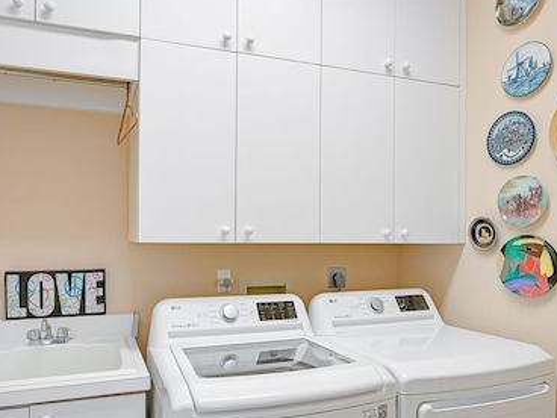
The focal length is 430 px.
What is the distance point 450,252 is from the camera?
7.15 feet

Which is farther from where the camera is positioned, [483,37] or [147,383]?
[483,37]

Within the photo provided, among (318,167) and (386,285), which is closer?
(318,167)

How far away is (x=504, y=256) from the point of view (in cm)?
191

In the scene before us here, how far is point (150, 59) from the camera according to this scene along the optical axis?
61.7 inches

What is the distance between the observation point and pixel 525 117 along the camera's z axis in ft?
6.14

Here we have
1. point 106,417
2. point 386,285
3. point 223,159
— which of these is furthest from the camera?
point 386,285

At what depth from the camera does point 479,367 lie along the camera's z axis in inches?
57.2

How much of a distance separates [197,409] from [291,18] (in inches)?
58.9

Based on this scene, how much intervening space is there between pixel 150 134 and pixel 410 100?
116 cm

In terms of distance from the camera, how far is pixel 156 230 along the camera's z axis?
1541mm

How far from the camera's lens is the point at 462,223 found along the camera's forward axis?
2113 millimetres

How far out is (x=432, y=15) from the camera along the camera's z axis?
6.85ft

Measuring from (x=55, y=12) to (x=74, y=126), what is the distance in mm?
530

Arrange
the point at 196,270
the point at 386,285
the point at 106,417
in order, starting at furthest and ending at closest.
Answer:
the point at 386,285 → the point at 196,270 → the point at 106,417

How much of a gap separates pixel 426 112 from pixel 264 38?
811mm

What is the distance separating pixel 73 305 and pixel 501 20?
7.20 ft

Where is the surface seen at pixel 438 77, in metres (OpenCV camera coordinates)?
(0.71, -0.59, 2.09)

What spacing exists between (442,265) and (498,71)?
0.91 metres

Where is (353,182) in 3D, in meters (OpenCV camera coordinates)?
(0.31, -0.11, 1.89)

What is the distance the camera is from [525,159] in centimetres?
186

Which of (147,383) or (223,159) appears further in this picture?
(223,159)

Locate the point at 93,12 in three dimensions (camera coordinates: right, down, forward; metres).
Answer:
(-0.64, -0.67, 1.49)
